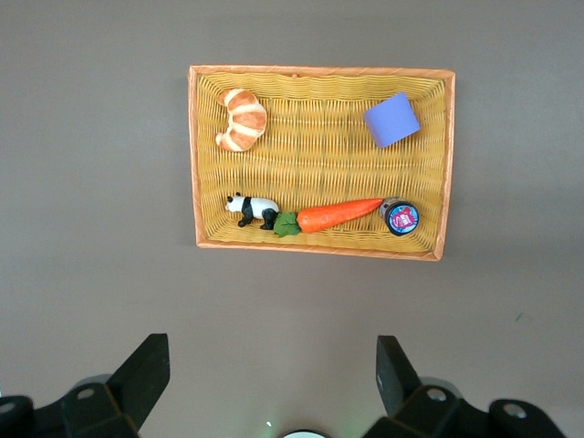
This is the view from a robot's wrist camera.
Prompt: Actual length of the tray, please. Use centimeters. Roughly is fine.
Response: 40

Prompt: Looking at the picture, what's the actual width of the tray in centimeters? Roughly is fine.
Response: 28

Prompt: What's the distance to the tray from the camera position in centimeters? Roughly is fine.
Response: 57

